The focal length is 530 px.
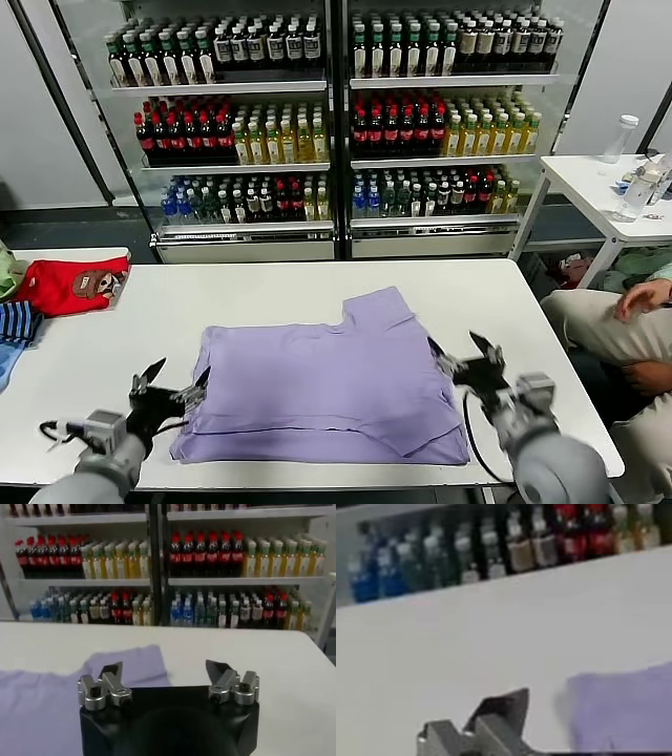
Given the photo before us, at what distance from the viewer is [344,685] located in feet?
1.715

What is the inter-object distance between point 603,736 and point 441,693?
0.156 meters

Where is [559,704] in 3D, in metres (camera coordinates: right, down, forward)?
(0.045, 0.058, 0.418)

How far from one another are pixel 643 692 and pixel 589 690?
0.044m

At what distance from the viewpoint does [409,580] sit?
147.7 cm

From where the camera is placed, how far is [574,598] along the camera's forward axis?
555 mm

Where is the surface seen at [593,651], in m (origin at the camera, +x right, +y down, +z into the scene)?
(0.080, 0.019, 0.467)

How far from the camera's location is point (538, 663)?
474 millimetres

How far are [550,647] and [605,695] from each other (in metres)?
0.092

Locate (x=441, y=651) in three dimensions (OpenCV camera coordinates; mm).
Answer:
(-57, 20, 533)

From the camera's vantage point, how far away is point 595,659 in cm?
45.4

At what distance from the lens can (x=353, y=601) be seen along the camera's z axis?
5.130ft

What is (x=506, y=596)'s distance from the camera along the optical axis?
0.597 m

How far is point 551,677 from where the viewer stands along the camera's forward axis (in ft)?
1.480

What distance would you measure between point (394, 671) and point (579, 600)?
19.1cm

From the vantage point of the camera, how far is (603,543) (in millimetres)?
1412

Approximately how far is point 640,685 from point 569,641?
0.097 meters

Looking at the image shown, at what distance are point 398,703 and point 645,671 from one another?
20.9 cm
